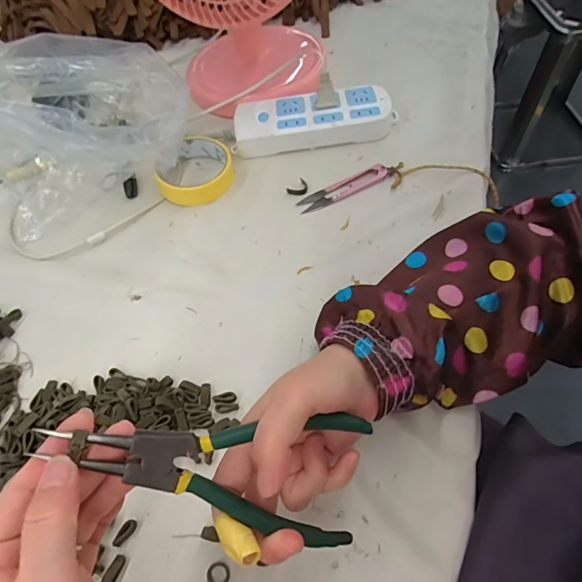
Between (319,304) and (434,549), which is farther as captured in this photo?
(319,304)

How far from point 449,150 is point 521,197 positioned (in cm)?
126.3

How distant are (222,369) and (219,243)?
0.140m

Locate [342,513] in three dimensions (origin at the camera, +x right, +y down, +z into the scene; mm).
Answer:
(35, 151, 284)

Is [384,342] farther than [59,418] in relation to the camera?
No

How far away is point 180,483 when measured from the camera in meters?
0.213

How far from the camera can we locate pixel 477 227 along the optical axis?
0.329 meters

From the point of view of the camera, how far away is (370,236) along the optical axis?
41.0 cm

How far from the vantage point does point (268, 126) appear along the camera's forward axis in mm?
491

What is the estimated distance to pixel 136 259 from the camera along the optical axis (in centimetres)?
42.5

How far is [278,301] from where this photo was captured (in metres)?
0.384

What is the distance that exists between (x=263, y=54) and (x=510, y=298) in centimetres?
47.3

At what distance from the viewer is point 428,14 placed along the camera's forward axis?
0.651m

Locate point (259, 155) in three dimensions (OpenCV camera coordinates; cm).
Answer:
(-3.8, -16.0, 49.4)

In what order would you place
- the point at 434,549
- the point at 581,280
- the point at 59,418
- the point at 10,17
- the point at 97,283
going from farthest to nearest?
the point at 10,17, the point at 97,283, the point at 59,418, the point at 581,280, the point at 434,549

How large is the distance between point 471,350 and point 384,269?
0.407 feet

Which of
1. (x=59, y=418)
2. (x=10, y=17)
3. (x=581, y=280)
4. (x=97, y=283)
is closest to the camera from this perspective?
(x=581, y=280)

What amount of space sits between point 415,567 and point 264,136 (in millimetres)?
431

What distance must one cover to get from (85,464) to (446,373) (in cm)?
22.8

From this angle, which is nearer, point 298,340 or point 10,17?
point 298,340

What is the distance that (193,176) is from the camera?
50.4cm

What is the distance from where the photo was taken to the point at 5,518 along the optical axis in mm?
183

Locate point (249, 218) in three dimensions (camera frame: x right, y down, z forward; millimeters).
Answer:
(-44, -78, 447)
